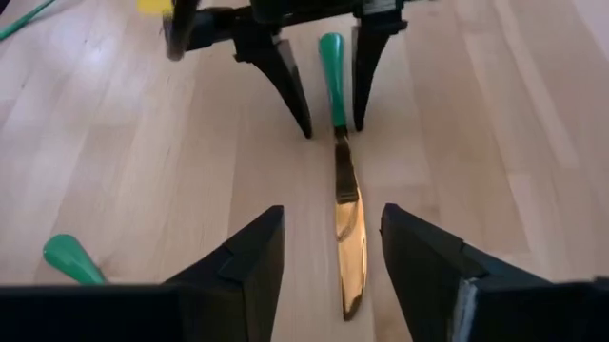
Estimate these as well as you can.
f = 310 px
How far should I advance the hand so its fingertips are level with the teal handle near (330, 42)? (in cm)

18.8

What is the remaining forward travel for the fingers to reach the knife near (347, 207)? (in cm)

8.6

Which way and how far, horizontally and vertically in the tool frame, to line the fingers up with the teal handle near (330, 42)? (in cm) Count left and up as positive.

(-1.2, 6.6)

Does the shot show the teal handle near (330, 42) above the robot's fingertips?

yes

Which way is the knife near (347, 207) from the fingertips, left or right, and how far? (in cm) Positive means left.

-1.8

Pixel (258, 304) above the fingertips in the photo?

no

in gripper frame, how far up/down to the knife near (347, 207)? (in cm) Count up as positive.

-3.9

